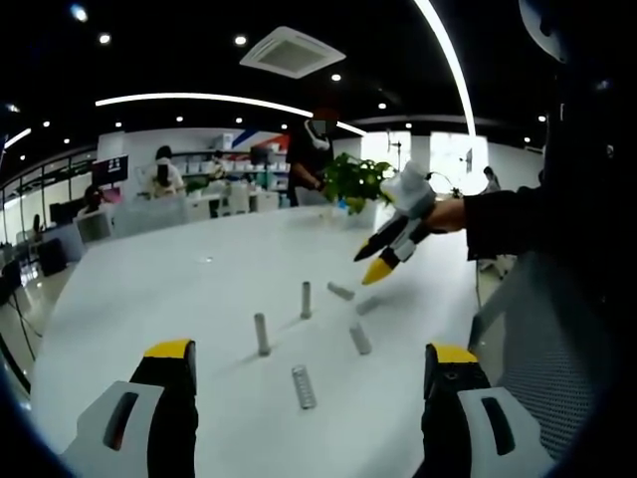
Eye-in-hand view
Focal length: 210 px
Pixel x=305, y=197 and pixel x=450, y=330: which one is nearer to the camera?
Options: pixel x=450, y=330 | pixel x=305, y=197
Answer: pixel x=450, y=330
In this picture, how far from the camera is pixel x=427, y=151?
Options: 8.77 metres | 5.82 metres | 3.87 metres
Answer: 3.87 metres
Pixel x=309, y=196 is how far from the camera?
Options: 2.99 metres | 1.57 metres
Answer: 1.57 metres
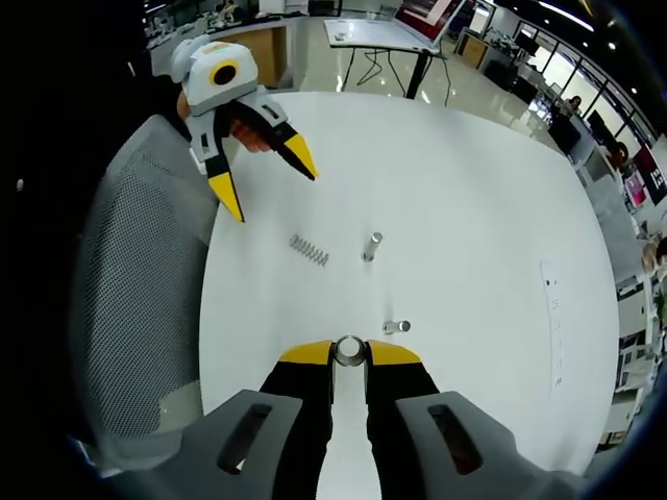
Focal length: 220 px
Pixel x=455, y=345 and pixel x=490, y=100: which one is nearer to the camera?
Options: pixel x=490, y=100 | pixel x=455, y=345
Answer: pixel x=455, y=345
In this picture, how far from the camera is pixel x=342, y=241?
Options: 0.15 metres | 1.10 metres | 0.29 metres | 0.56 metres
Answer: 0.29 metres
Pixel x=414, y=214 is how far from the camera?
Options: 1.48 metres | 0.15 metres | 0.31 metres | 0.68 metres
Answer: 0.31 metres
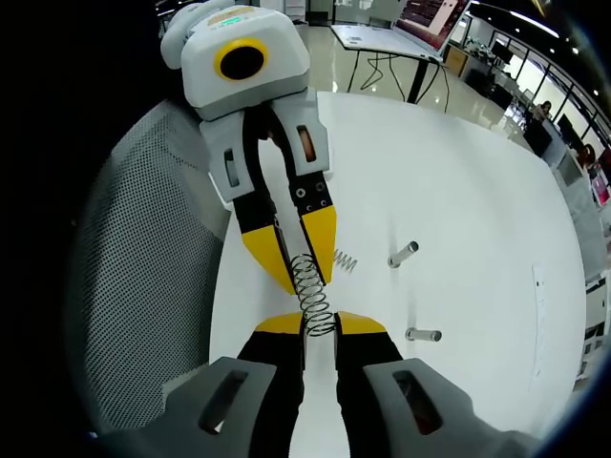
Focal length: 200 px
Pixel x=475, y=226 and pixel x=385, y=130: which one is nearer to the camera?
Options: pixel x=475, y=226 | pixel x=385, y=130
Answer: pixel x=475, y=226
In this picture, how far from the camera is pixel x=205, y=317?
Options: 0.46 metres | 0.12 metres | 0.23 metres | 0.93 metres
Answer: 0.23 metres
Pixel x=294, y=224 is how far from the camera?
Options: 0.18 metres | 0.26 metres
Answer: 0.26 metres
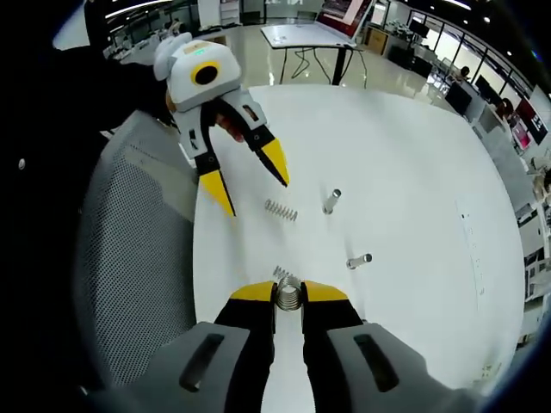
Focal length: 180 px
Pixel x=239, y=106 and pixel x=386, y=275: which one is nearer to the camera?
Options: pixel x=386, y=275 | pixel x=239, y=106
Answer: pixel x=239, y=106
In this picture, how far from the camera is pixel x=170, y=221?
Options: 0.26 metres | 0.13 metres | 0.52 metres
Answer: 0.26 metres
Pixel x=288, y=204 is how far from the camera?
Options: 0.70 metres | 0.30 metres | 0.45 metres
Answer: 0.30 metres
